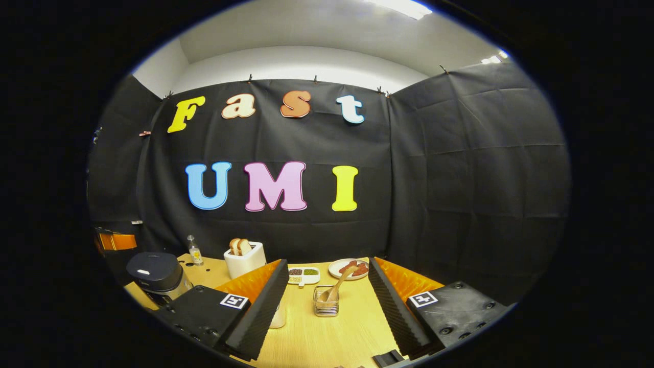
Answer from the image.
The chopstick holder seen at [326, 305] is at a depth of 349 mm.
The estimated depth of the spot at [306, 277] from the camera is 614 mm.
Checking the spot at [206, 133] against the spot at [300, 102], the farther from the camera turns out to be the spot at [300, 102].
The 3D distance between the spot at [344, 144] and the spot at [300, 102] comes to 456 mm.
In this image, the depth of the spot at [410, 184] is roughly 1043 mm.
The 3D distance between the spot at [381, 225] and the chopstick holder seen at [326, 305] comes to 845 mm.
